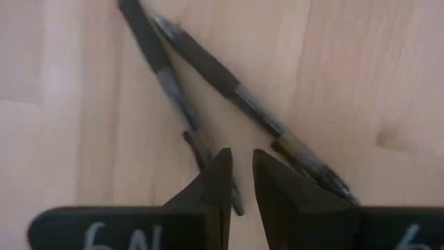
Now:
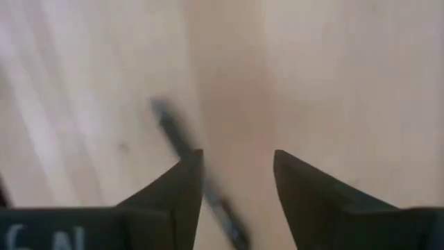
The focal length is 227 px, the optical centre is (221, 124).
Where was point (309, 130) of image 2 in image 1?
[443, 79]
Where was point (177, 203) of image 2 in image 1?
on the gripper
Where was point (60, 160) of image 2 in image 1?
[81, 25]
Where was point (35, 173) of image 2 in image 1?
[34, 35]
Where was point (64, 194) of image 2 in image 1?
[66, 77]
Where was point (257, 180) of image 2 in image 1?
[349, 129]
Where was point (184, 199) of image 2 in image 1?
on the gripper
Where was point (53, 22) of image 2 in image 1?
out of view
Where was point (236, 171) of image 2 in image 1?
[327, 108]
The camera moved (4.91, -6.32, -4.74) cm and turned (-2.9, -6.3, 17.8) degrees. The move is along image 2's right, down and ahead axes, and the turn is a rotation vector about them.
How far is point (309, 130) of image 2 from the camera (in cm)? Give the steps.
Same point in image 1: (443, 79)
Lens distortion: small
Without the rotation = (443, 79) rotated by (2.9, 6.3, -17.8) degrees = (472, -19)
Shift in x = 472 − 309 = 163 px
Pixels from centre = 472 − 221 = 251 px
Depth = (focal length × move right − pixels from centre × move ahead) / shift = (227 × 4.91 − 251 × (-4.74)) / 163 = (1114.57 − (-1189.74)) / 163 = 2304.31 / 163 = 14.1 cm
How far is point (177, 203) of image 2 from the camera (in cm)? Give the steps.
Same point in image 1: it moves with the camera, so can't triangulate
Depth ≈ 6.0 cm
